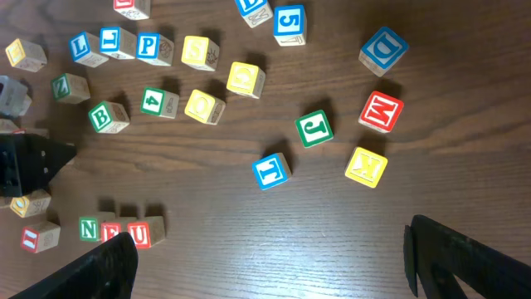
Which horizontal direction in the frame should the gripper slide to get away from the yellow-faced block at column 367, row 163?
Left.

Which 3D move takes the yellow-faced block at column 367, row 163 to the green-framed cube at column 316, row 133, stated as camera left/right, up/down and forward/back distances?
5 centimetres to the left, then 3 centimetres up, then 1 centimetre forward.

